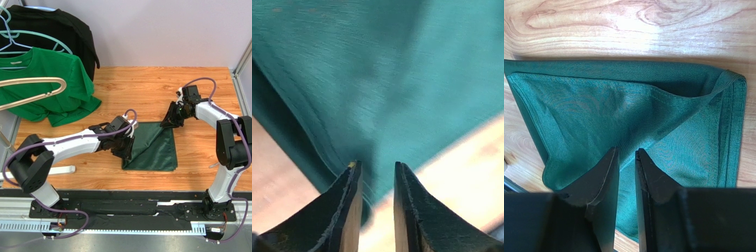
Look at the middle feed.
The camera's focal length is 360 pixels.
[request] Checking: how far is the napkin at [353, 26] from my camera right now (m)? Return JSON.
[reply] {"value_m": 0.154}
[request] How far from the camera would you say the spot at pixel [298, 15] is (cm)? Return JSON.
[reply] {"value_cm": 14.5}
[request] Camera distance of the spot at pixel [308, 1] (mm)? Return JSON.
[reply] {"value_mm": 144}
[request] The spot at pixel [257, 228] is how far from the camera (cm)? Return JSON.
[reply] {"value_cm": 18.6}
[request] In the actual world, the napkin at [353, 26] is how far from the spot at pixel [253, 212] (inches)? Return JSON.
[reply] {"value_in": 4.2}
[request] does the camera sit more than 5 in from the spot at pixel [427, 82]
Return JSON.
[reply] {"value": true}
